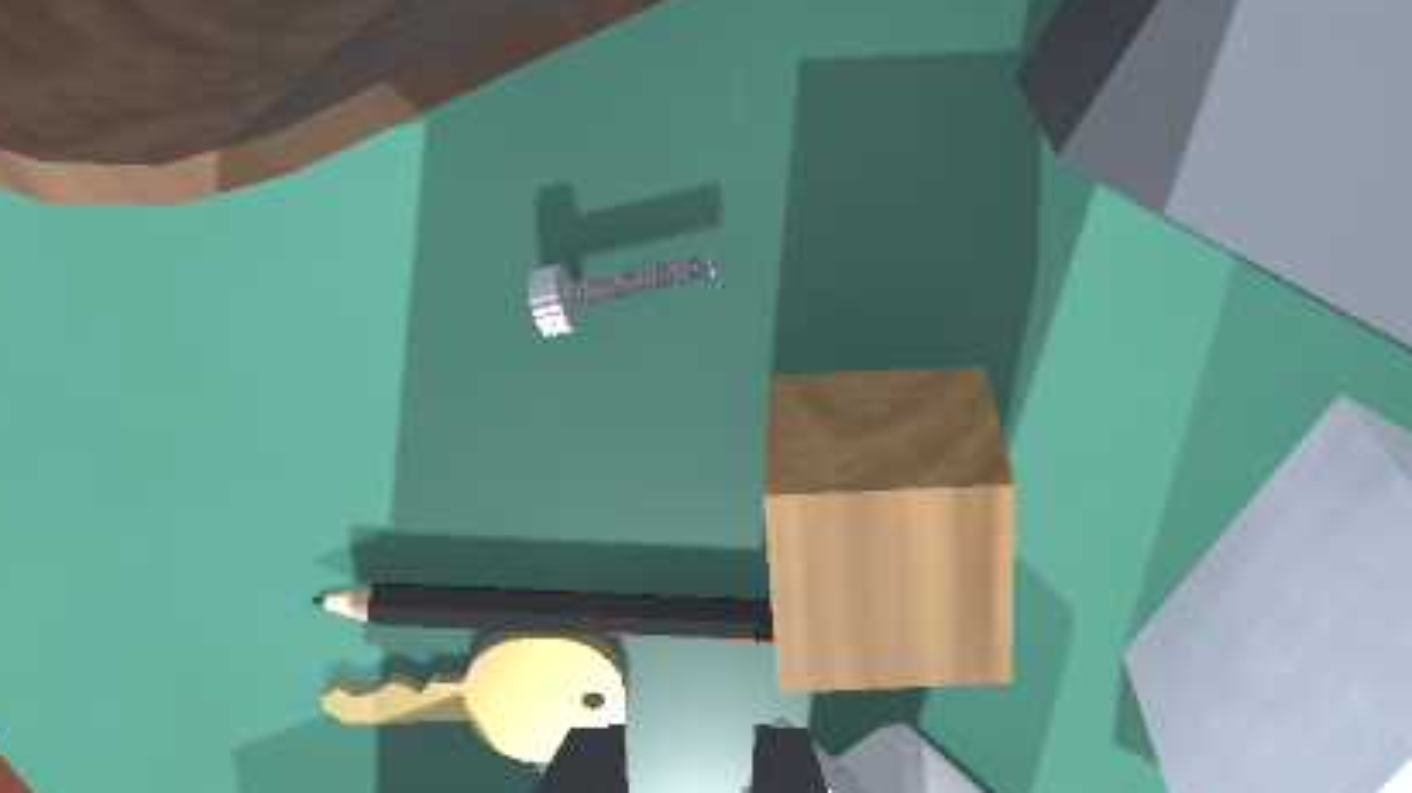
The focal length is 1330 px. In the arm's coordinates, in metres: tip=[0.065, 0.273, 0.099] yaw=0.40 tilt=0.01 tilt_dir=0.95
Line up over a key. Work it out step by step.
Key: pixel (503, 691)
Where the gripper would land: (733, 358)
Gap right in the picture ≈ -0.039 m
Gap up in the picture ≈ -0.061 m
Picture right, in the arm's axes = (cos(yaw), sin(yaw)) = (cos(0.40), sin(0.40)) = (0.921, 0.389)
Picture up, in the arm's axes = (-sin(yaw), cos(yaw)) = (-0.389, 0.921)
Move = gap right × picture right + gap up × picture up = -0.039 × (0.921, 0.389) + (-0.061) × (-0.389, 0.921) = (-0.012, -0.071) m
Target = tip + move = (0.065, 0.273) + (-0.012, -0.071) = (0.053, 0.202) m
Length of the move = √((-0.012)² + (-0.071)²) = 0.072 m
Lined up to begin with (within 0.02 m)? 0.072 ≥ 0.02, so no
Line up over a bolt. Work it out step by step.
Bolt: pixel (599, 290)
Where the gripper would land: (733, 358)
Gap right in the picture ≈ -0.018 m
Gap up in the picture ≈ 0.014 m
Picture right, in the arm's axes = (cos(yaw), sin(yaw)) = (cos(0.40), sin(0.40)) = (0.921, 0.389)
Picture up, in the arm's axes = (-sin(yaw), cos(yaw)) = (-0.389, 0.921)
Move = gap right × picture right + gap up × picture up = -0.018 × (0.921, 0.389) + 0.014 × (-0.389, 0.921) = (-0.022, 0.006) m
Target = tip + move = (0.065, 0.273) + (-0.022, 0.006) = (0.043, 0.279) m
Length of the move = √((-0.022)² + 0.006²) = 0.023 m
Lined up to begin with (within 0.02 m)? 0.023 ≥ 0.02, so no
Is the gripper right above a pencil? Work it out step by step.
Pencil: pixel (554, 612)
Where the gripper would land: (733, 358)
Gap right in the picture ≈ -0.029 m
Gap up in the picture ≈ -0.042 m
Picture right, in the arm's axes = (cos(yaw), sin(yaw)) = (cos(0.40), sin(0.40)) = (0.921, 0.389)
Picture up, in the arm's axes = (-sin(yaw), cos(yaw)) = (-0.389, 0.921)
Move = gap right × picture right + gap up × picture up = -0.029 × (0.921, 0.389) + (-0.042) × (-0.389, 0.921) = (-0.010, -0.050) m
Target = tip + move = (0.065, 0.273) + (-0.010, -0.050) = (0.055, 0.223) m
Length of the move = √((-0.010)² + (-0.050)²) = 0.051 m
Lined up (within 0.02 m)? 0.051 ≥ 0.02, so no
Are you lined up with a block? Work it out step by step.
Block: pixel (888, 530)
Where the gripper would land: (733, 358)
Gap right in the picture ≈ 0.022 m
Gap up in the picture ≈ -0.008 m
Picture right, in the arm's axes = (cos(yaw), sin(yaw)) = (cos(0.40), sin(0.40)) = (0.921, 0.389)
Picture up, in the arm's axes = (-sin(yaw), cos(yaw)) = (-0.389, 0.921)
Move = gap right × picture right + gap up × picture up = 0.022 × (0.921, 0.389) + (-0.008) × (-0.389, 0.921) = (0.023, 0.001) m
Target = tip + move = (0.065, 0.273) + (0.023, 0.001) = (0.088, 0.274) m
Length of the move = √(0.023² + 0.001²) = 0.023 m
Lined up (within 0.02 m)? 0.023 ≥ 0.02, so no
